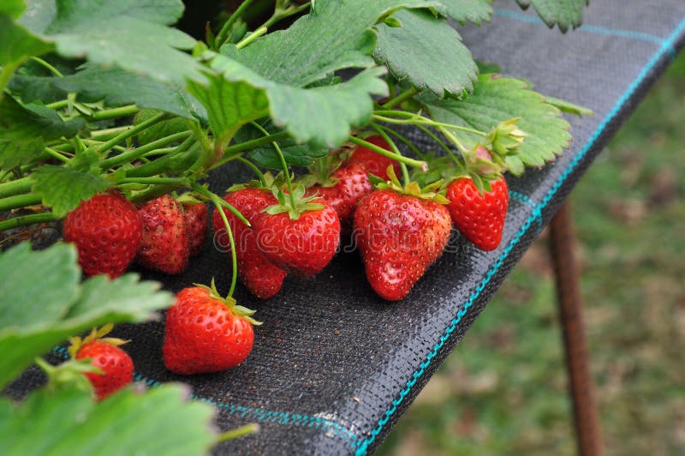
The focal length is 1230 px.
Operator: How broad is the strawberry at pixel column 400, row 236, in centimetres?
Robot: 3.4
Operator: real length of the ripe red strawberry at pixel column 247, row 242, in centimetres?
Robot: 4.1
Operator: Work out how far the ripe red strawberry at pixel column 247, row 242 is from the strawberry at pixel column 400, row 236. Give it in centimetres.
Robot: 5.7
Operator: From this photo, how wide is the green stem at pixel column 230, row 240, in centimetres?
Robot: 0.2
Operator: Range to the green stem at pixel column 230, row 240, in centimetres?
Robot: 43.6
